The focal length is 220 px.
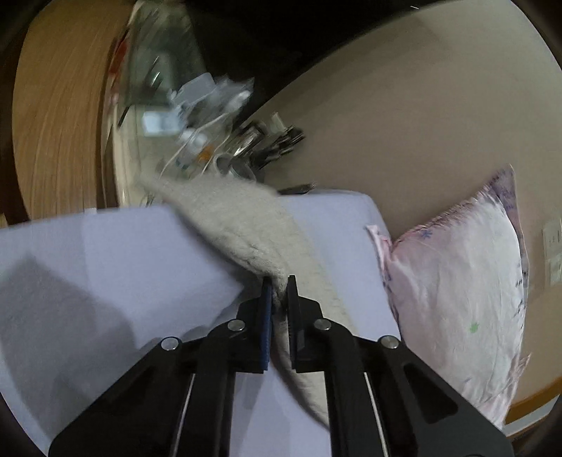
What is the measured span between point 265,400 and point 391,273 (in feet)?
0.992

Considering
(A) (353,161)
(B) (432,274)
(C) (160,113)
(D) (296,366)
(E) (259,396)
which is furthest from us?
(A) (353,161)

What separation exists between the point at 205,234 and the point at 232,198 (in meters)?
0.030

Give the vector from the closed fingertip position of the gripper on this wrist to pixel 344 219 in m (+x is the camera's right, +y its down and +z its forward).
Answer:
(0.084, -0.050, 0.143)

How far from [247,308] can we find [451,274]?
35.6 cm

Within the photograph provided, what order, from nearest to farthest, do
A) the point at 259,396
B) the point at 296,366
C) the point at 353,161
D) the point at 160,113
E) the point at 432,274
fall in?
1. the point at 296,366
2. the point at 259,396
3. the point at 432,274
4. the point at 160,113
5. the point at 353,161

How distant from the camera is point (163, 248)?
97 millimetres

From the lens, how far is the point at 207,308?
0.103m

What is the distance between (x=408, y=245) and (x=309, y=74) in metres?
0.546

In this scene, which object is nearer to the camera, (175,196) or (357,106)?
(175,196)

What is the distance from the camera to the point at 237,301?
0.118 metres

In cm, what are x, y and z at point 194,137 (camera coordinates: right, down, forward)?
(-17.7, -19.3, 39.3)

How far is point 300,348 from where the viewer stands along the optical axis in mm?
70

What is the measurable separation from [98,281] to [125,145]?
463 mm

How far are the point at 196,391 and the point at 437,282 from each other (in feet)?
1.235

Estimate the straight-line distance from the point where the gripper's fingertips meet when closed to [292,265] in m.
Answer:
0.017

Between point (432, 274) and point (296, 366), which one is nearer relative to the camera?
point (296, 366)

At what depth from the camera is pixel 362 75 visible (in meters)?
0.438

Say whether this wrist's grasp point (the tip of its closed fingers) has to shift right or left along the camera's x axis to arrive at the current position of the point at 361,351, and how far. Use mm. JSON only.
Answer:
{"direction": "right", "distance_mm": 32}

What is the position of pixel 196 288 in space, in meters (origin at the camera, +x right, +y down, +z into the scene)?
(-0.043, 0.029, 0.103)

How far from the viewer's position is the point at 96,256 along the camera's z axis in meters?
0.070

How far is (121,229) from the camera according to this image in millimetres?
83

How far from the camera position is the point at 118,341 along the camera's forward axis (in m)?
0.064

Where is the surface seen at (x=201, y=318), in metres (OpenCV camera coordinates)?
(-0.040, 0.044, 0.098)

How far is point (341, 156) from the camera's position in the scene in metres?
0.522

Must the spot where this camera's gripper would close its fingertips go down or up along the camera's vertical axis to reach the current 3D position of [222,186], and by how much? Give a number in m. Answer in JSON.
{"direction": "up", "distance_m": 0.063}
